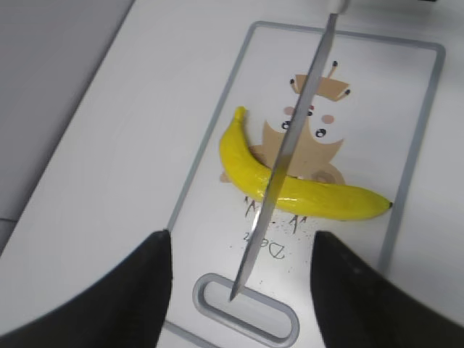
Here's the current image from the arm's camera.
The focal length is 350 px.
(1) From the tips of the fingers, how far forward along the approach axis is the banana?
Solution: 21cm
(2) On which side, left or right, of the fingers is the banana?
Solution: Right
